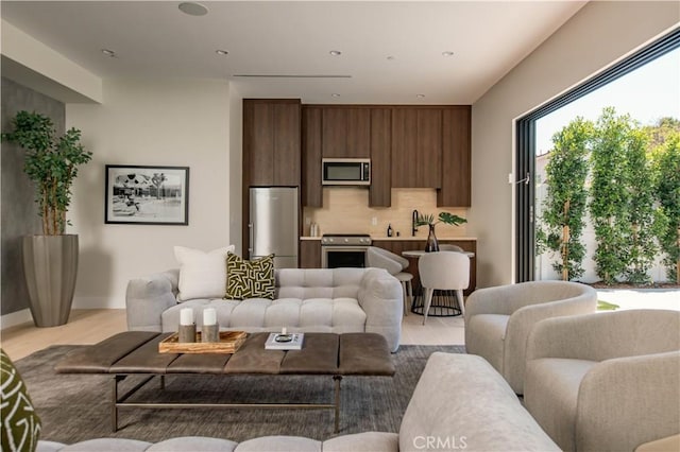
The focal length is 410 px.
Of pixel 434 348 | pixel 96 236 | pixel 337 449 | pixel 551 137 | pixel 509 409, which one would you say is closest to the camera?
pixel 509 409

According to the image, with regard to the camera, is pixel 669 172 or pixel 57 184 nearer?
pixel 669 172

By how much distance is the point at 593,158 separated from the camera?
413cm

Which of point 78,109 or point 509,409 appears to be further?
point 78,109

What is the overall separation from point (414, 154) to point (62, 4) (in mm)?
4517

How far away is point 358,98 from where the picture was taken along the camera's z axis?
579 cm

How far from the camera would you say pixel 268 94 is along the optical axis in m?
5.65

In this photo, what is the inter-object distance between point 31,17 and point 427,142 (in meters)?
4.84

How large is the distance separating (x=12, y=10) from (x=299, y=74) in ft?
8.69

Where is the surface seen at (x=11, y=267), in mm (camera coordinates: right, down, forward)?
(-3481, 444, 4312)

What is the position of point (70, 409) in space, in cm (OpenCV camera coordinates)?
(-156, 106, 236)

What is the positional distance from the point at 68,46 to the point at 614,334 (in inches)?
200

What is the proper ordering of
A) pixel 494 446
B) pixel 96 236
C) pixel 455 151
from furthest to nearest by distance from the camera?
pixel 455 151, pixel 96 236, pixel 494 446

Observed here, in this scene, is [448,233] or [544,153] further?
[448,233]

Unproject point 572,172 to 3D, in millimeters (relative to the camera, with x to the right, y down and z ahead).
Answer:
(2546, -589, 4469)

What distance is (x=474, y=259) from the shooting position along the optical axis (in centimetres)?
591

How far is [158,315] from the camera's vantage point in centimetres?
317

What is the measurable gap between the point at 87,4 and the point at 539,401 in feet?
13.6

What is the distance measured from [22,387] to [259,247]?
15.7 feet

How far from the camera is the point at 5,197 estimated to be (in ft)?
13.9

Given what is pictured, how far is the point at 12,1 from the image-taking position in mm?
3229

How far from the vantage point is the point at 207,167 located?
5.12 m

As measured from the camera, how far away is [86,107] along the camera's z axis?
509cm
